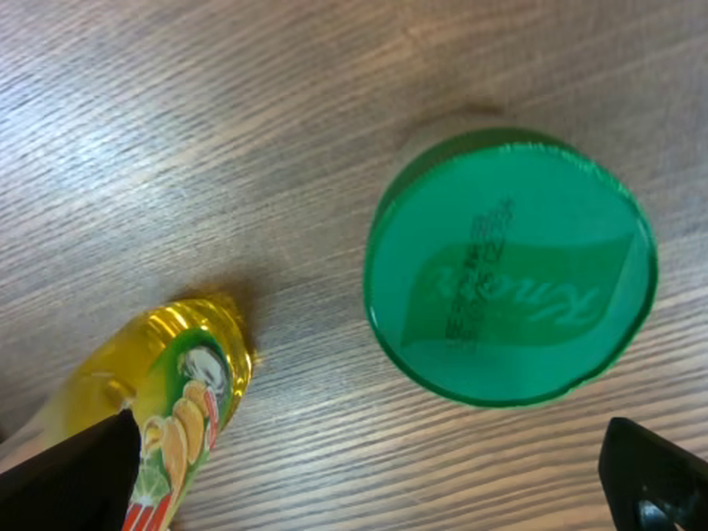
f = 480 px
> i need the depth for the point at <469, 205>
10.2 cm from the camera.
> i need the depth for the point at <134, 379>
15.9 cm from the camera.
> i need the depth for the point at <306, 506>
25.8 cm from the camera.
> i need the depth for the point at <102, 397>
15.0 cm from the camera.
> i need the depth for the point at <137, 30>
17.7 cm from the camera.
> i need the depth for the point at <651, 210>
17.7 cm from the camera.
